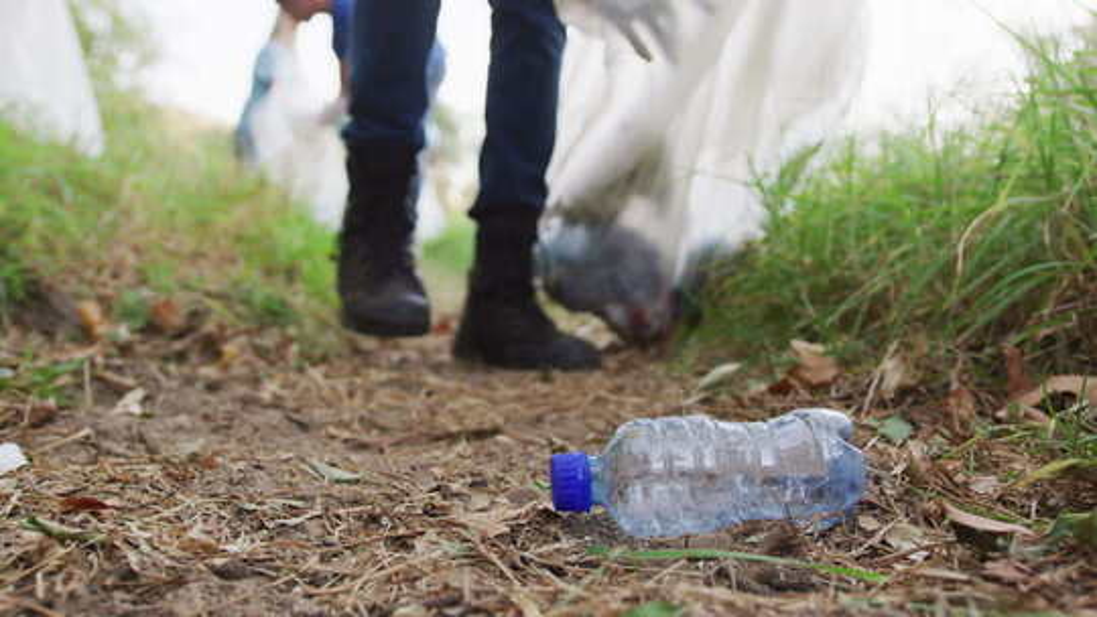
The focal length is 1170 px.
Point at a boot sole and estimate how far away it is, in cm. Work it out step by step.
Pixel: (386, 327)
Endpoints: (344, 325), (429, 331)
Size in the image = sqrt((429 - 344)**2 + (331 - 325)**2) = 85 px
True size ~ 9.8 cm
Distance = focal length * true size / size in the image = 1170 * 9.8 / 85 = 134.9 cm
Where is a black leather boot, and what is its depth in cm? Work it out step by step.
Pixel: (380, 246)
Endpoints: (378, 149), (384, 335)
Size in the image = sqrt((384 - 378)**2 + (335 - 149)**2) = 186 px
True size ~ 21.8 cm
Distance = focal length * true size / size in the image = 1170 * 21.8 / 186 = 137.1 cm
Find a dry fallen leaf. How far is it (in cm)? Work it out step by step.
Pixel: (984, 522)
Endpoints: (945, 512), (1035, 534)
Size in the image = sqrt((1035 - 945)**2 + (534 - 512)**2) = 93 px
True size ~ 6.2 cm
Distance = focal length * true size / size in the image = 1170 * 6.2 / 93 = 78.0 cm
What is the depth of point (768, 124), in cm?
131.0
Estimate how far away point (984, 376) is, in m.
1.032
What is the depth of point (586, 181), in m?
1.389
